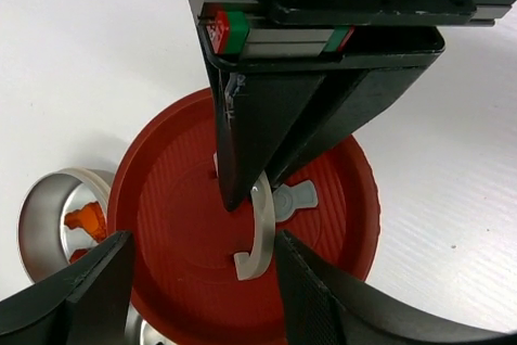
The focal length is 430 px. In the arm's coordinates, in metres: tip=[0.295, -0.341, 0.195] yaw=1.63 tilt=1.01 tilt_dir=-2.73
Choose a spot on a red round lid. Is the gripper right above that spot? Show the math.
Red round lid: at (189, 294)
Spot straight below the gripper: (231, 236)
Gap right in the picture ≈ -0.016 m
Gap up in the picture ≈ -0.024 m
Picture right, in the arm's axes = (cos(yaw), sin(yaw)) = (cos(1.63), sin(1.63)) = (-0.059, 0.998)
Picture up, in the arm's axes = (-sin(yaw), cos(yaw)) = (-0.998, -0.059)
Move = gap right * picture right + gap up * picture up = -0.016 * (-0.059, 0.998) + (-0.024) * (-0.998, -0.059) = (0.025, -0.015) m
Goal = tip + move = (0.295, -0.341) + (0.025, -0.015) = (0.320, -0.356) m
Length of the move = sqrt(0.025^2 + (-0.015)^2) = 0.029 m
Lined up (within 0.02 m)? 0.029 >= 0.02, so no
